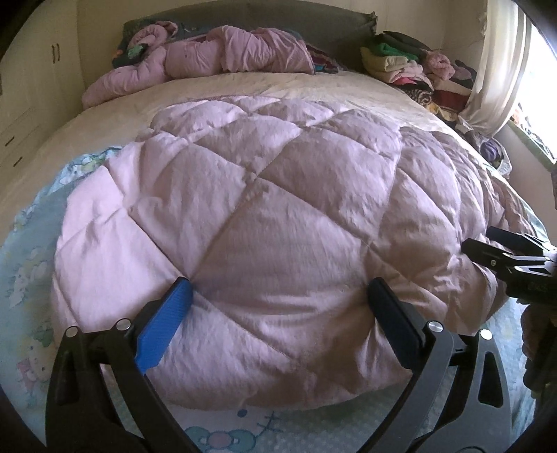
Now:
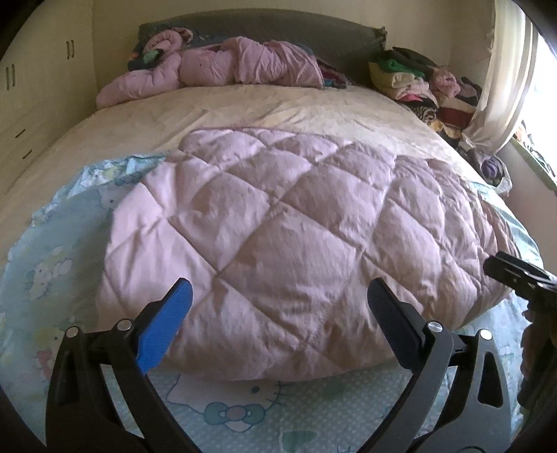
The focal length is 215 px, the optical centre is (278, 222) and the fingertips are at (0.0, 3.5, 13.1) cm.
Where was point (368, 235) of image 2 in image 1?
[377, 219]
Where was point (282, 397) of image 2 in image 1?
[276, 422]
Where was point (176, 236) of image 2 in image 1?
[136, 230]
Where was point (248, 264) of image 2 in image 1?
[218, 269]
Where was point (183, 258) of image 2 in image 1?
[143, 258]
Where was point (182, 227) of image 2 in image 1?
[142, 219]
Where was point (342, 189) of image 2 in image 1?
[341, 158]
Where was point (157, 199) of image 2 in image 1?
[118, 184]
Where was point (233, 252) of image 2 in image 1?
[199, 252]
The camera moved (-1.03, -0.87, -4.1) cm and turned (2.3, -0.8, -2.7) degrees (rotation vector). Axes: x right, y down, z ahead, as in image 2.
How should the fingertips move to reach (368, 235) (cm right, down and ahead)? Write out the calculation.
Match in image 1: (377, 219)
Lens distortion: small
Corrected for the turn = (377, 219) rotated by (-2.3, 0.8, 2.7) degrees = (381, 232)
Parallax in x = 381 - 368 = 13 px
Pixels from centre = 381 - 278 = 103 px
Depth = (focal length * move right - pixels from centre * move ahead) / parallax = (215 * (-1.03) - 103 * (-4.1)) / 13 = (-221.45 - (-422.3)) / 13 = 200.85 / 13 = 15.4 cm
Right of the camera ≈ 6.9 cm
Down from the camera ≈ 1.0 cm
Offset = (right, down, depth) - fingertips = (6.9, 1.0, 15.4) - (0.0, 3.5, 13.1) = (6.9, -2.5, 2.3) cm
Between the fingers? no
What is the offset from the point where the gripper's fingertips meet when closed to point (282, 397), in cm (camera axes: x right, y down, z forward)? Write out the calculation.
Match in image 1: (276, 422)
Lens distortion: too large to triangulate
Depth by eye ≈ 13.8 cm
Right of the camera ≈ 0.4 cm
Down from the camera ≈ 15.0 cm
Offset = (right, down, depth) - fingertips = (0.4, 15.0, 13.8) - (0.0, 3.5, 13.1) = (0.4, 11.5, 0.7) cm
Between the fingers? no
